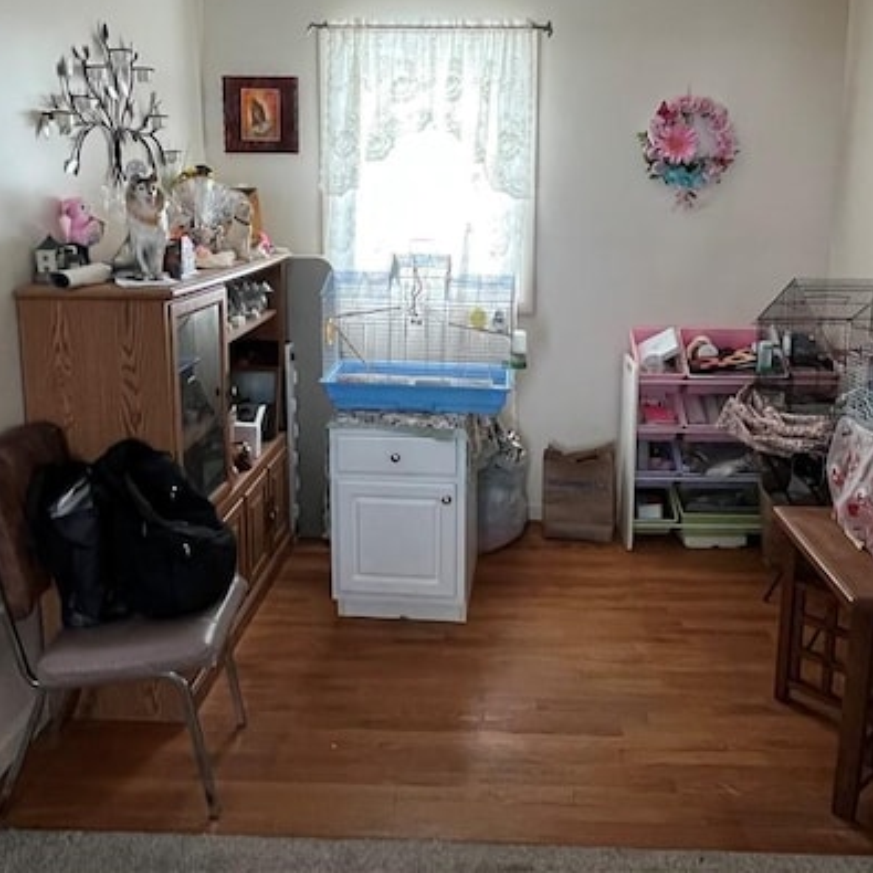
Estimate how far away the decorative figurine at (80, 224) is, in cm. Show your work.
Edges: (79, 197), (79, 245)
Physical span: about 13.8 cm
Apparent span = 245 - 197 = 48 px
Focal length: about 900 px
Depth = focal length * physical span / apparent span = 900 * 13.8 / 48 = 258.8 cm
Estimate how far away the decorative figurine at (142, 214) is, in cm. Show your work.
Edges: (146, 165), (145, 279)
Physical span: about 34.0 cm
Apparent span = sqrt((146 - 145)^2 + (279 - 165)^2) = 114 px
Depth = focal length * physical span / apparent span = 900 * 34.0 / 114 = 268.4 cm
